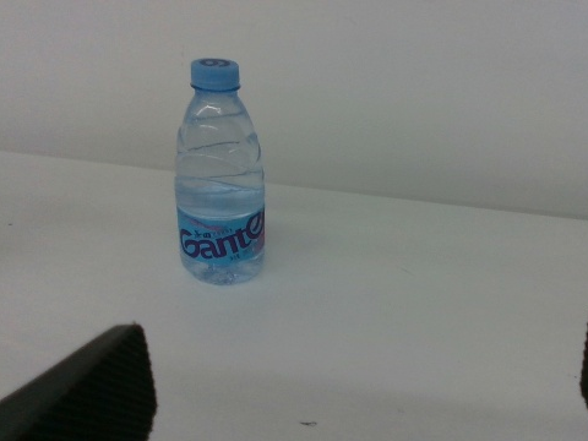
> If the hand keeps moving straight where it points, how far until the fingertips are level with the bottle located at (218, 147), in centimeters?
27.3 cm
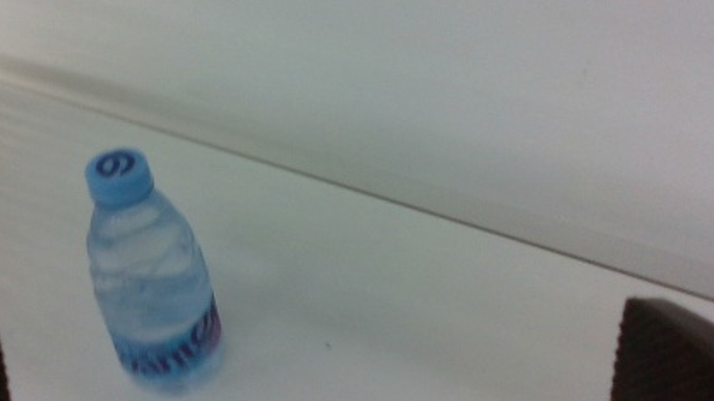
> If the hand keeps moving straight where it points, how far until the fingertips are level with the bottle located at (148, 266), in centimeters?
27.7 cm
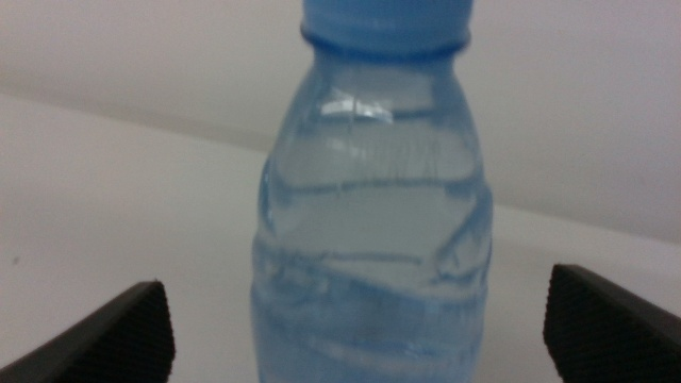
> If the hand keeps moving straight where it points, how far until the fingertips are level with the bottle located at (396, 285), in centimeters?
11.5 cm
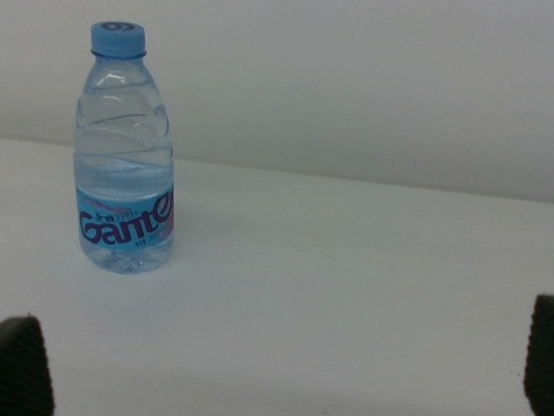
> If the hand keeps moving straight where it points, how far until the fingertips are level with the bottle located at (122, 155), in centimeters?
27.0 cm
